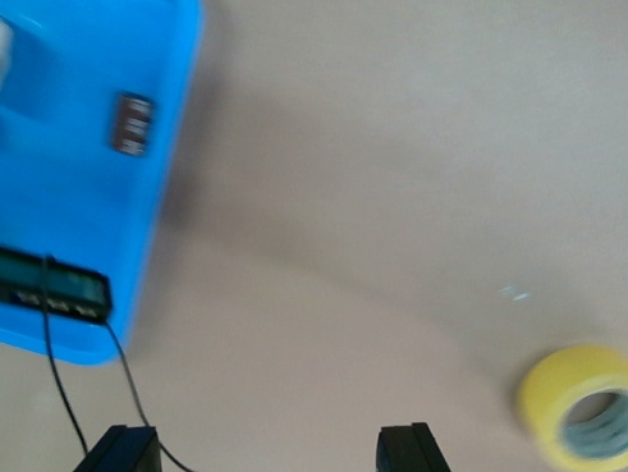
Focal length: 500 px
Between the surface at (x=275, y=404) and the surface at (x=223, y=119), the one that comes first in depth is the surface at (x=223, y=119).
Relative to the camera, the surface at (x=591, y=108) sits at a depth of 38.9 centimetres.
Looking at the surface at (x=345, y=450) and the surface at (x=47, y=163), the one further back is the surface at (x=345, y=450).
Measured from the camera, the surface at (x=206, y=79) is 38.1 centimetres away.
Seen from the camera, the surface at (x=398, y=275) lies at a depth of 43.1 centimetres.
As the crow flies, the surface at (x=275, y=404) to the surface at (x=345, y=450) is 9.0 centimetres.
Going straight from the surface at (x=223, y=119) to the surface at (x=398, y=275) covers 19.5 centimetres.
